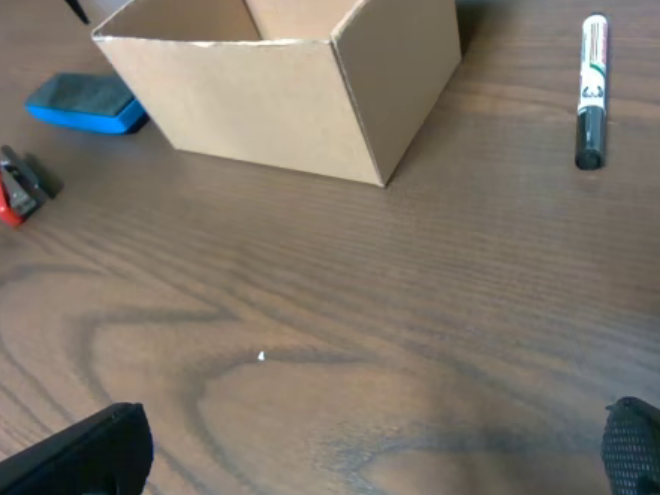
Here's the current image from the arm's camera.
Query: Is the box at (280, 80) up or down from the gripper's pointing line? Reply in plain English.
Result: To aim directly at the box at (280, 80), the end effector must shift, in its own frame, up.
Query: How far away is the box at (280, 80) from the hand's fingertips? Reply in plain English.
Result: Measured at the fingertips, my distance to the box at (280, 80) is 20.5 centimetres.
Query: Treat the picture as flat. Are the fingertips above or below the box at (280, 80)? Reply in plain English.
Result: The fingertips appear below the box at (280, 80) in the picture.
